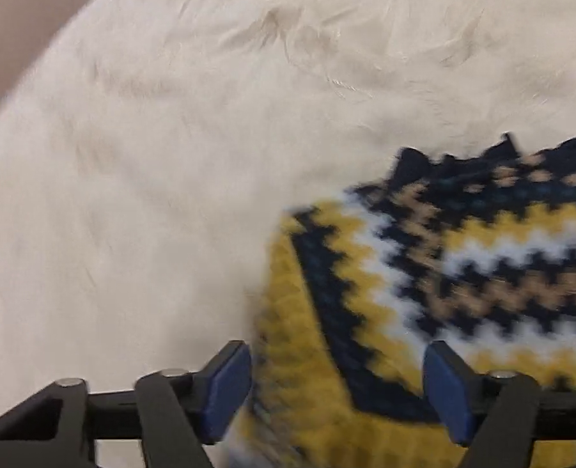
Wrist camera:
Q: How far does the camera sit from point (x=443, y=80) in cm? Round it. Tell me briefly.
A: Close to 31 centimeters.
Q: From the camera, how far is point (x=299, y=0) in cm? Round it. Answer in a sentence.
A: It's roughly 42 centimeters from the lens.
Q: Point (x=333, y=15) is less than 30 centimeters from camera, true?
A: no
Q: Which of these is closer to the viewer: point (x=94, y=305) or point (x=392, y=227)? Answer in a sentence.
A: Point (x=392, y=227) is closer to the camera.
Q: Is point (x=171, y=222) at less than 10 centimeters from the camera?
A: no
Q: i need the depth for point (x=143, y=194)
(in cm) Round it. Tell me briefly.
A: Somewhere near 37 centimeters.
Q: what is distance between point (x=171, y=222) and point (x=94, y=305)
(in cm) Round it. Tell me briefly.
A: ~9 centimeters
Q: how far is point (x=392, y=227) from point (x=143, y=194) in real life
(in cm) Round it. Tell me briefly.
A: Roughly 22 centimeters.
